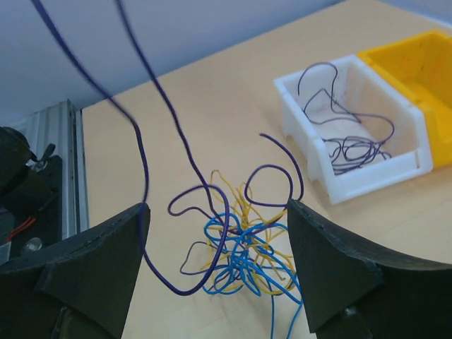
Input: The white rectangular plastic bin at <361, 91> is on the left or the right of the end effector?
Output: right
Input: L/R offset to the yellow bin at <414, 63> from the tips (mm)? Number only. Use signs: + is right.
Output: 286
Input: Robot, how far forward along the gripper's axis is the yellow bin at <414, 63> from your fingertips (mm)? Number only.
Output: 304
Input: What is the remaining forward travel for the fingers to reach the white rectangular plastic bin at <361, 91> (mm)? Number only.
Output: 248
